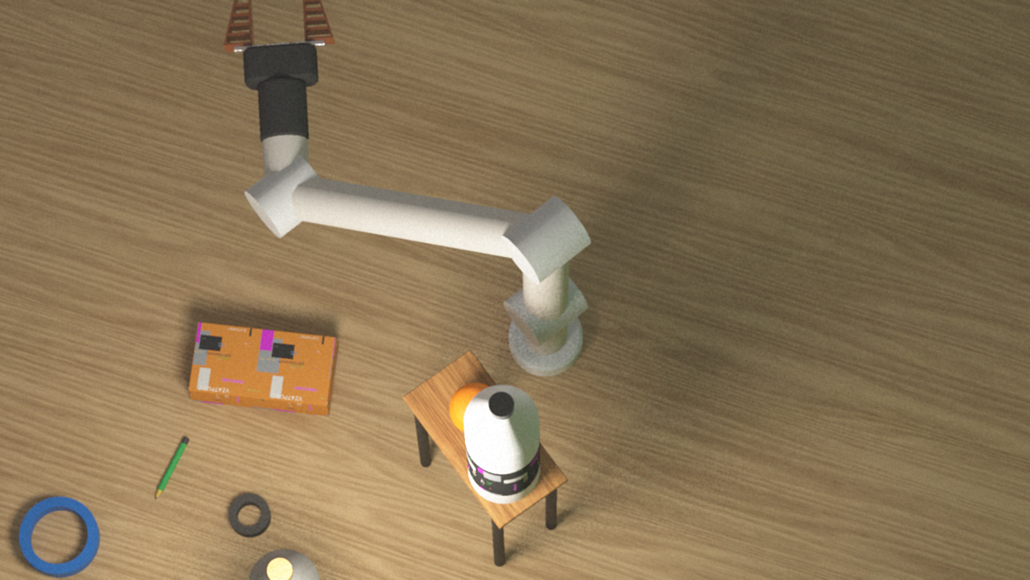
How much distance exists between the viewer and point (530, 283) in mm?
4688

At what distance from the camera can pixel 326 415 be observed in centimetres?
499.5

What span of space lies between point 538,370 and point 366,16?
0.554 m

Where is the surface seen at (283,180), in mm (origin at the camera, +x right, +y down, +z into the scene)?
(-286, -135, 4730)

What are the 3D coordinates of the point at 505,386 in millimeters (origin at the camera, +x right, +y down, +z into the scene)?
(-12, 112, 4460)

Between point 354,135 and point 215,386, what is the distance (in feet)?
1.326

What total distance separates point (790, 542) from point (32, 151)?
3.717ft

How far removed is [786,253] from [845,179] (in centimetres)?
13.0

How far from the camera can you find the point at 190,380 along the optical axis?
16.262 ft

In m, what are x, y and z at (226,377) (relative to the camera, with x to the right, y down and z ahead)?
(-0.374, 0.113, 4.957)

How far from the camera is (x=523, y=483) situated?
459.5cm

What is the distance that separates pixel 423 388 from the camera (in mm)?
4706

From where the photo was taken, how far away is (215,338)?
4.972 meters

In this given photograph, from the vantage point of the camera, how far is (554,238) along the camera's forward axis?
14.943ft

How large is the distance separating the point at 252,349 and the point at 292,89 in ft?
1.279

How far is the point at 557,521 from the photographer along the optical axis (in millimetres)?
4957

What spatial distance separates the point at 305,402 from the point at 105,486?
11.22 inches

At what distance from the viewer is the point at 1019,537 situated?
4.946m
